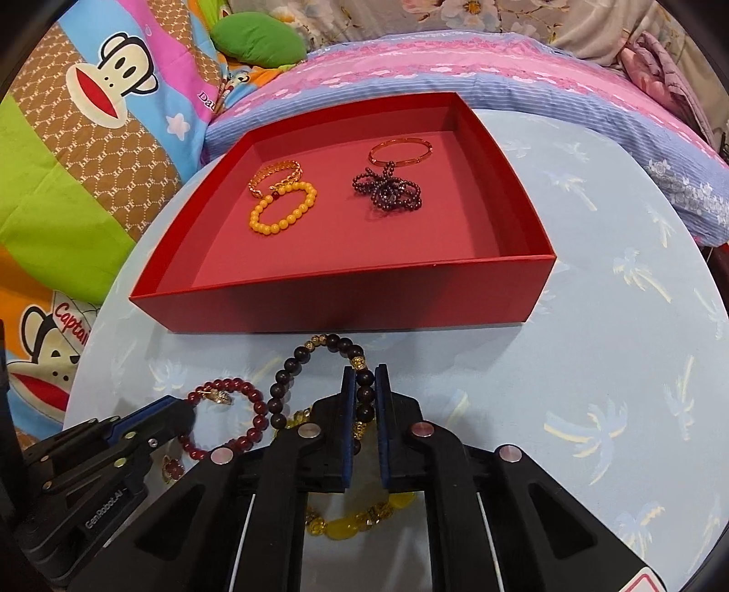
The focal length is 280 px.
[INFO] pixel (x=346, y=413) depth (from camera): 8.7 centimeters
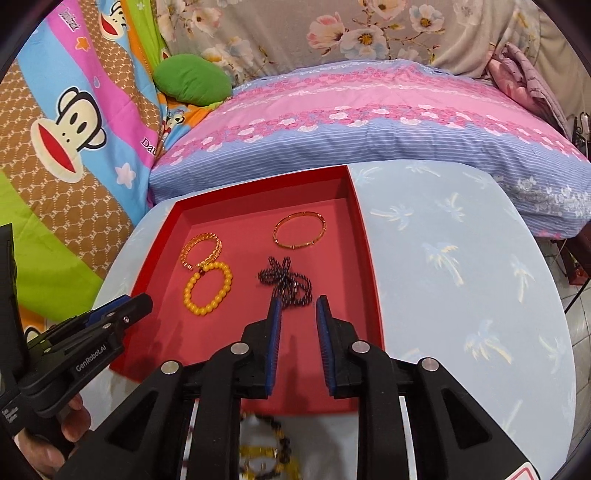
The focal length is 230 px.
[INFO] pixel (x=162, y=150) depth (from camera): 50.6 centimeters
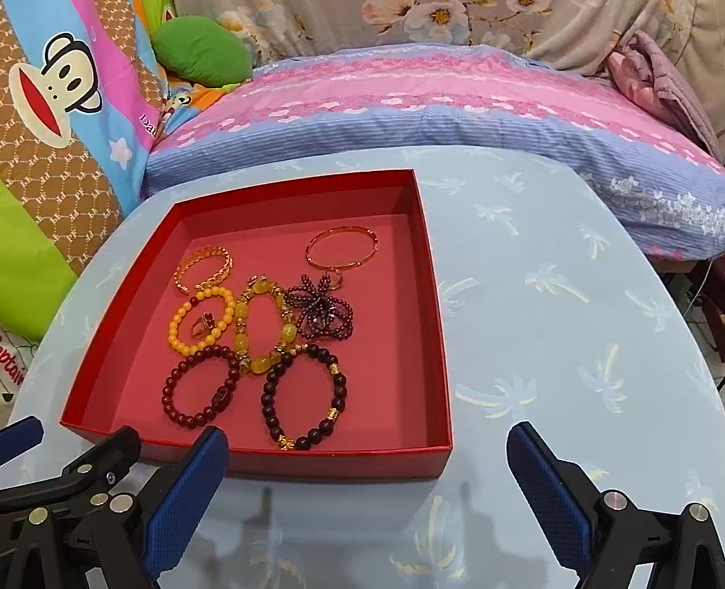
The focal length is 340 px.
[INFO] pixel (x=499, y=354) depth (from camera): 20.9 centimeters
